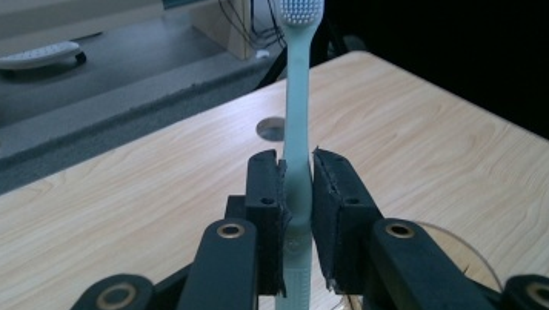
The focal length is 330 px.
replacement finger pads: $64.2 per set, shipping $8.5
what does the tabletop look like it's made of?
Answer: light wood or wood laminate
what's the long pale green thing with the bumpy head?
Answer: a toothbrush
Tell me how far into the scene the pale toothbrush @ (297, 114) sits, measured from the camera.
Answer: Approx. 98 mm
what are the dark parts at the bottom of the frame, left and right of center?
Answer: Those are the gripper's black fingers and linkages.
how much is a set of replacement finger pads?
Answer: $64.2
